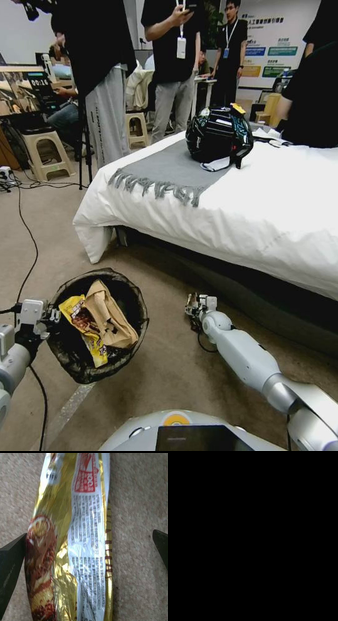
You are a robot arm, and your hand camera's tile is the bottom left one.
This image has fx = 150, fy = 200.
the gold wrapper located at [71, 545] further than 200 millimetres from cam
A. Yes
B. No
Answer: B
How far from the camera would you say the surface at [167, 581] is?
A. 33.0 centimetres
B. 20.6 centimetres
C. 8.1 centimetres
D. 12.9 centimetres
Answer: D
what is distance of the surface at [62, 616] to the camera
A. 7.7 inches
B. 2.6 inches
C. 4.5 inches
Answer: C
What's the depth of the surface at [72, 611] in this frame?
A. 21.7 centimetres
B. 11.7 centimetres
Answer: B
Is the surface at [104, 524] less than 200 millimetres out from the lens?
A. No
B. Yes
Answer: B
